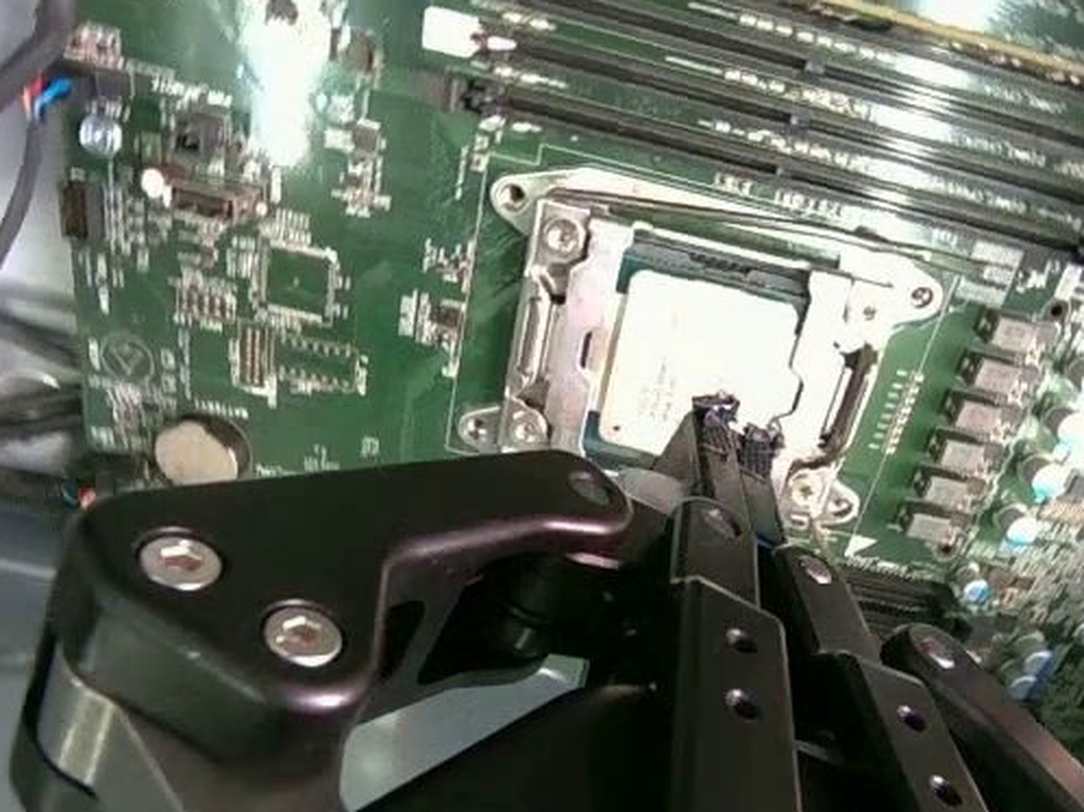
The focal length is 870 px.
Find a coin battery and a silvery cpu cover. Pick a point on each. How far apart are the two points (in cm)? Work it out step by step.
Coin battery: at (203, 449), depth ≈ 21.0 cm
Silvery cpu cover: at (556, 318), depth ≈ 19.3 cm
Gap across the image ≈ 9.3 cm
Depth gap = 21.0 − 19.3 = 1.7 cm
Total distance = √(gap across the image² + depth gap²) = √(9.3² + 1.7²) = 9.5 cm
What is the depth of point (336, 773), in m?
0.075
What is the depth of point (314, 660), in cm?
7.0
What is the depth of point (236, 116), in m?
0.179
